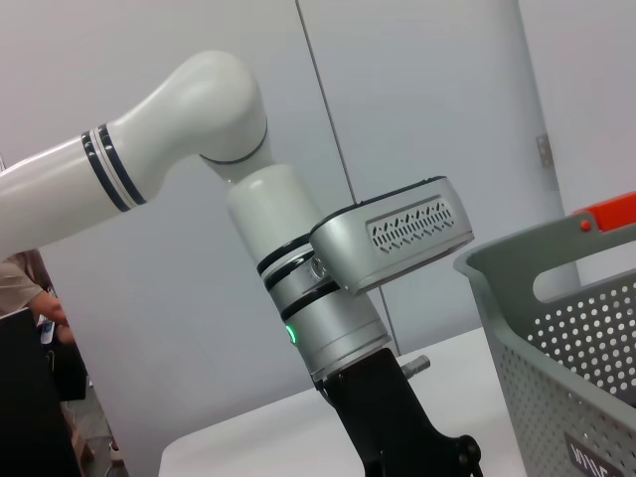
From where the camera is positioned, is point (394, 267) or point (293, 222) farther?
point (293, 222)

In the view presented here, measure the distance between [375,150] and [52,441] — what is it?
53.1cm

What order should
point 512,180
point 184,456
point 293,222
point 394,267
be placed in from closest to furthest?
point 394,267 < point 293,222 < point 184,456 < point 512,180

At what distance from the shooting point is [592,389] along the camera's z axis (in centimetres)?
30.6

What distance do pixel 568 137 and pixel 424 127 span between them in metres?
0.183

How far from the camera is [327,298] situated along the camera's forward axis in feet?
1.293

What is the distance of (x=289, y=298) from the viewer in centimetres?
40.2

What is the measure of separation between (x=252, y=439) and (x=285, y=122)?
40.3 cm

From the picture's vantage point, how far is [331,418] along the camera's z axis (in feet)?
2.283

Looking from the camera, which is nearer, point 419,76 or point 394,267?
point 394,267

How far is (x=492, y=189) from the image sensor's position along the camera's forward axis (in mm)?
843

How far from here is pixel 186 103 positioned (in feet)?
1.295

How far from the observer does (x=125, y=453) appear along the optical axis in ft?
2.767

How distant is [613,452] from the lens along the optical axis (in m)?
0.304

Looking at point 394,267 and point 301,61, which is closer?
point 394,267

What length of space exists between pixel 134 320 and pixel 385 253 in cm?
55.5

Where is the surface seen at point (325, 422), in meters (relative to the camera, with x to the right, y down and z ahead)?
(0.002, 0.207, 0.692)

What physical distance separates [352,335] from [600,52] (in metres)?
0.505

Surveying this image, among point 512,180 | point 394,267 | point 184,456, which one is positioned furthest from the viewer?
point 512,180

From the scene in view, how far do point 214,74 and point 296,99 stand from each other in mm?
411

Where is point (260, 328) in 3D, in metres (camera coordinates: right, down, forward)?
(-0.088, 0.119, 0.836)

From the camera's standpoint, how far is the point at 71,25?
0.758 m

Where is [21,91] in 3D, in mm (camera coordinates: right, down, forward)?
(-381, -190, 765)
